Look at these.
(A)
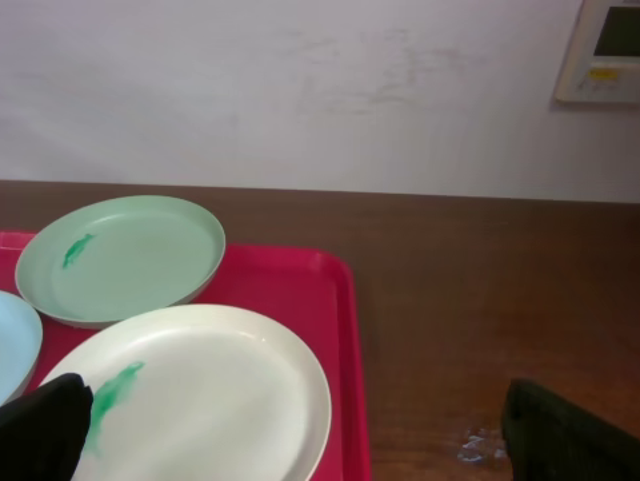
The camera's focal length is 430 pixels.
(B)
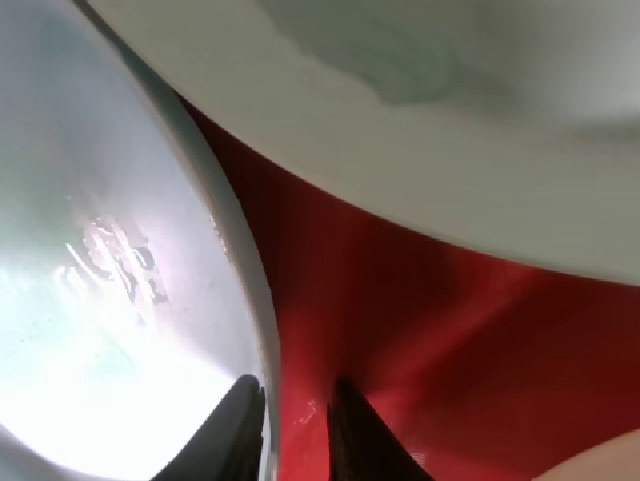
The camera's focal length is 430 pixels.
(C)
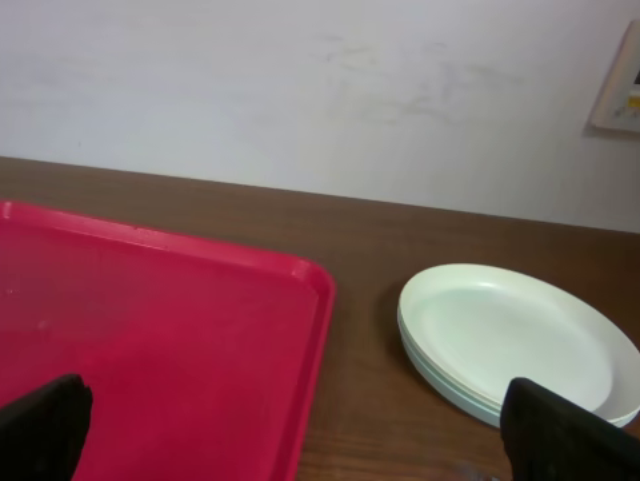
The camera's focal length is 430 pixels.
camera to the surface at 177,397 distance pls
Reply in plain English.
Somewhere near 11.6 in.
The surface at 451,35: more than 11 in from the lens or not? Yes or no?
Yes.
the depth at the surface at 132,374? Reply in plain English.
11.9 in, roughly.
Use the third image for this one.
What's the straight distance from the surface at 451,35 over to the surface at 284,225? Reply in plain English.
Estimated: 12.5 in.
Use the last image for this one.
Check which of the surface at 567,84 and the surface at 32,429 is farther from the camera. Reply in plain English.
My answer is the surface at 567,84.
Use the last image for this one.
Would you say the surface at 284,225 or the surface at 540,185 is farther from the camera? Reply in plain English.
I think the surface at 540,185.
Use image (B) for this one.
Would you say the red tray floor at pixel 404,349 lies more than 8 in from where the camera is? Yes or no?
No.
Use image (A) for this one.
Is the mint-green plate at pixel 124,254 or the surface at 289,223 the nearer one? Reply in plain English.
Closer: the mint-green plate at pixel 124,254
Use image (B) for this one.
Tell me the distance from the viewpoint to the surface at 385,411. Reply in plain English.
Maybe 3.9 in.
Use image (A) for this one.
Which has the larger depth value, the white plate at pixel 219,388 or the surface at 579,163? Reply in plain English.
It's the surface at 579,163.
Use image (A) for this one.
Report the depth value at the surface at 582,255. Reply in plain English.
The camera is 21.0 in from the surface at 582,255.
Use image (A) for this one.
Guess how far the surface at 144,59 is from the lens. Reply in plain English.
That's 21.4 in.
